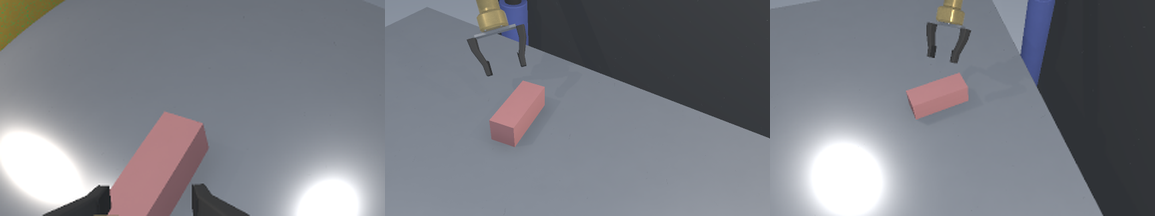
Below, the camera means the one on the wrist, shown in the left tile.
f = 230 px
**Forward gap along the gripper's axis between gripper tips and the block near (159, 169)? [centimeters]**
The block near (159, 169) is 6.7 cm ahead.

